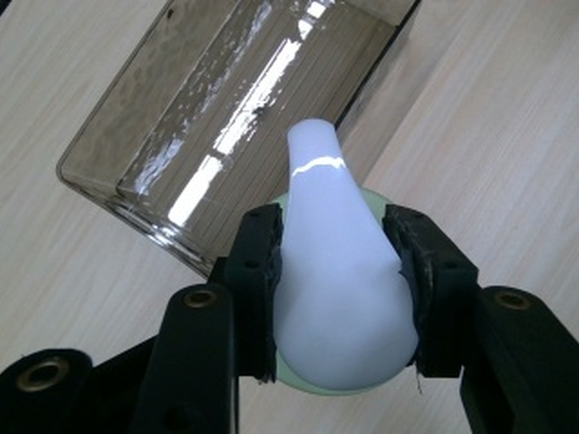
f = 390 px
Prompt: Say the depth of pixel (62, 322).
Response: Estimated at 34.5 cm.

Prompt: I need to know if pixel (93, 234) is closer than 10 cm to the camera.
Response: No.

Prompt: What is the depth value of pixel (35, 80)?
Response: It's about 37.0 cm away.

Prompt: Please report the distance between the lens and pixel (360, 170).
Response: I'd say 33.3 cm.

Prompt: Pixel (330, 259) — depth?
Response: Maybe 9.5 cm.

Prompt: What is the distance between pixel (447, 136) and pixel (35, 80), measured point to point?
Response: Estimated: 38.0 cm.

